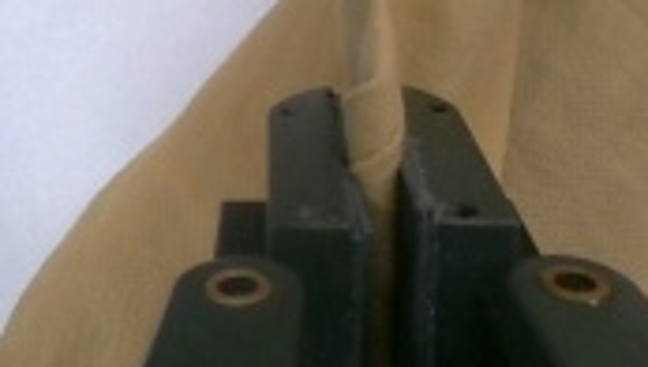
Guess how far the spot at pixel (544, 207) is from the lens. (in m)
0.176 m.
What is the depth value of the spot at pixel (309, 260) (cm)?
7.9 cm.
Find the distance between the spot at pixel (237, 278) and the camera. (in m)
0.074 m.
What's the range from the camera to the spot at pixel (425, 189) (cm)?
8.3 cm.
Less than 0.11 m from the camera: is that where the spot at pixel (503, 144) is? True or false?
False.
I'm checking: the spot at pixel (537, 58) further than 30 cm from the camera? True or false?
False.
